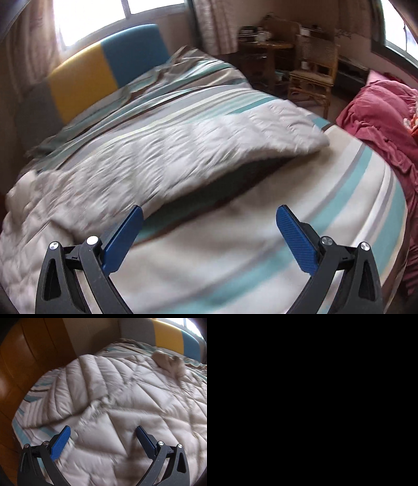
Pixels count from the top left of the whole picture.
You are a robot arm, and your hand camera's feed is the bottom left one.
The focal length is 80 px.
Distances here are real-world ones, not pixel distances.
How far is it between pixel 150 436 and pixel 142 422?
0.04m

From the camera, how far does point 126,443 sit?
0.330ft

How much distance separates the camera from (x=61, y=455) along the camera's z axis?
0.10 meters

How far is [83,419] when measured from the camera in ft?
0.49

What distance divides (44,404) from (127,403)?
25.0cm

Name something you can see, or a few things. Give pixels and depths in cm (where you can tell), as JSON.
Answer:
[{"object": "wooden wall panel", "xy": [23, 360]}, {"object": "pale quilted jacket", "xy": [129, 398], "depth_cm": 14.8}, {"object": "headboard", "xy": [168, 338]}]

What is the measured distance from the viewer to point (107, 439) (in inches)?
4.41

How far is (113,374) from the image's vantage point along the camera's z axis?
197mm

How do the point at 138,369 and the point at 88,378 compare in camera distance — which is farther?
the point at 138,369

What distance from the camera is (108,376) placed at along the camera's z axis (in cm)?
19.2

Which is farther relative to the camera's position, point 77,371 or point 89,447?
point 77,371

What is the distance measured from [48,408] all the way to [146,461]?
242mm

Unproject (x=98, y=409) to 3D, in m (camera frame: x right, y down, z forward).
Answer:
(-0.011, 0.011, 0.155)

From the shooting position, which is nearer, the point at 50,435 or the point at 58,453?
the point at 58,453

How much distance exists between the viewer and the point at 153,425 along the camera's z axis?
4.09 inches

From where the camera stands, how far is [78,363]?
0.647 ft

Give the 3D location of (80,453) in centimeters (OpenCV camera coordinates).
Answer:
(-3.7, 7.9, 10.5)
